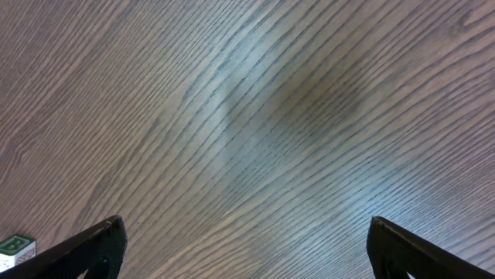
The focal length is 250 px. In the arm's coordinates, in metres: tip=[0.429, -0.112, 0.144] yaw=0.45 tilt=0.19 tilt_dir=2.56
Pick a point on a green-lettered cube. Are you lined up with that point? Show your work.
Green-lettered cube: at (18, 246)
Spot straight below the gripper: (262, 134)
Gap right in the picture ≈ -0.290 m
Gap up in the picture ≈ -0.148 m
Picture right, in the arm's axes = (cos(yaw), sin(yaw)) = (cos(0.45), sin(0.45)) = (0.900, 0.435)
Picture up, in the arm's axes = (-sin(yaw), cos(yaw)) = (-0.435, 0.900)
Move = gap right · picture right + gap up · picture up = -0.290 · (0.900, 0.435) + (-0.148) · (-0.435, 0.900) = (-0.197, -0.259) m
Goal = tip + move = (0.429, -0.112) + (-0.197, -0.259) = (0.232, -0.371) m
Length of the move = √((-0.197)² + (-0.259)²) = 0.325 m
Lined up (within 0.02 m)? 0.325 ≥ 0.02, so no
